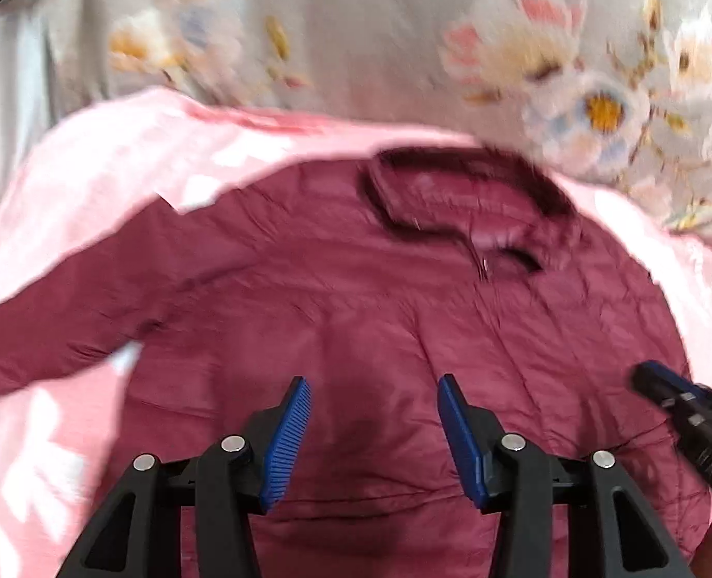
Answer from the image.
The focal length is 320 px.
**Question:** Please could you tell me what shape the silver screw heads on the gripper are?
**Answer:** The silver screw heads are round.

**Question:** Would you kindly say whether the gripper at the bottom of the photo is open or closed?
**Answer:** The gripper is open.

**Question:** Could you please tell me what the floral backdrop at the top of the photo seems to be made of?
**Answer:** Fabric

**Question:** Can you see whether the spot at (123,459) or the maroon quilted jacket near (373,294) is farther from the camera? Answer in a sentence.
**Answer:** The maroon quilted jacket near (373,294) is deeper.

**Question:** At what distance from the camera does the spot at (544,331) appear? No need to be exact. Answer in a sentence.
**Answer:** Its depth is about 21 cm.

**Question:** Estimate the camera's range to the spot at (545,104). No need to be exact. Tell me briefly.
**Answer:** Roughly 33 cm.

